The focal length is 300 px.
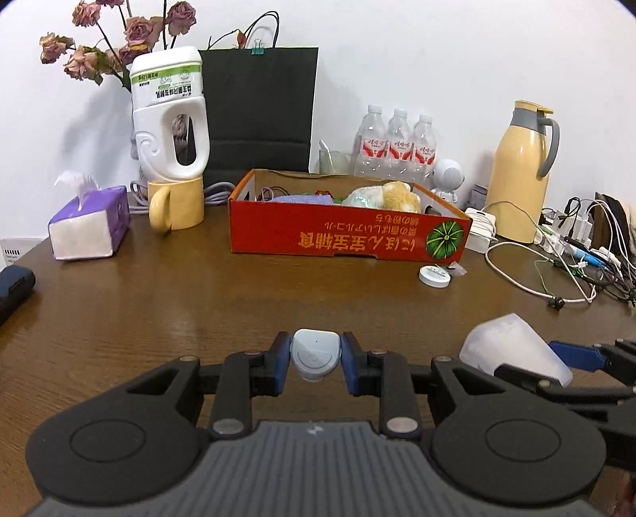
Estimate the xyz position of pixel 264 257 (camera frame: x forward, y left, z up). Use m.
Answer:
(0.368, 0.065, 0.012)

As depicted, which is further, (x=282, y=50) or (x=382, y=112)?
(x=382, y=112)

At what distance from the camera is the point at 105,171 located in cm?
62.3

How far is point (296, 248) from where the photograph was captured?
1.225 feet

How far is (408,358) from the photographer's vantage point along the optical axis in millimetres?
232

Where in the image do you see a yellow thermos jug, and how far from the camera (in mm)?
(519, 175), 490 mm

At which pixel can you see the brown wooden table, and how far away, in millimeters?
[159, 310], 254 millimeters

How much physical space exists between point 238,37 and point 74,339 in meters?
0.610

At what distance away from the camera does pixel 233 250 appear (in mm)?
369

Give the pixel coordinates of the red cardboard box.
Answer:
(346, 235)

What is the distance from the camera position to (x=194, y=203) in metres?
0.432

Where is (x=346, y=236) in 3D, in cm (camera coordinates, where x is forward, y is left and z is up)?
(37.0, -3.8, 3.8)

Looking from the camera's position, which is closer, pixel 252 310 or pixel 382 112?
pixel 252 310

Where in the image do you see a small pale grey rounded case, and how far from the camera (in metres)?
[316,354], 0.134 metres

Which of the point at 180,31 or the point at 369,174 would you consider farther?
the point at 369,174

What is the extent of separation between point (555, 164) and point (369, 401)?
0.934 meters

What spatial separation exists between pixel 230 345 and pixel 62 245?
295mm

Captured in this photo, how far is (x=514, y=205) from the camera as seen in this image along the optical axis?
51.6cm

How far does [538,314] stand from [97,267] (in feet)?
1.857

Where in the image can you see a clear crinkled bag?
[364,197]

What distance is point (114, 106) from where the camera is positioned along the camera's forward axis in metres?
0.545

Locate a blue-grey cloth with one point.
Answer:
[302,198]

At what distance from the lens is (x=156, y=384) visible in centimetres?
7.8
